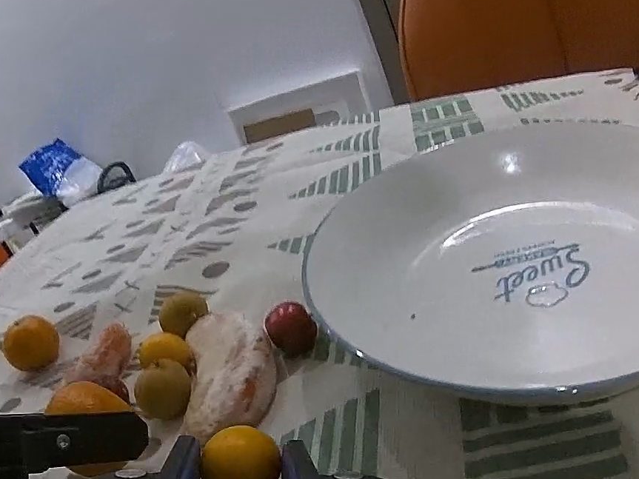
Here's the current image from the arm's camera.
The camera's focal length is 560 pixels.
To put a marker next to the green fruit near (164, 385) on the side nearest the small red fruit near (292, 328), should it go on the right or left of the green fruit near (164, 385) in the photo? Right.
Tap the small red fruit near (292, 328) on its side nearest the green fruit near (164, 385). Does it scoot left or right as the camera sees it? Right.
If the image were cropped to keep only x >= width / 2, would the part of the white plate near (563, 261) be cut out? No.
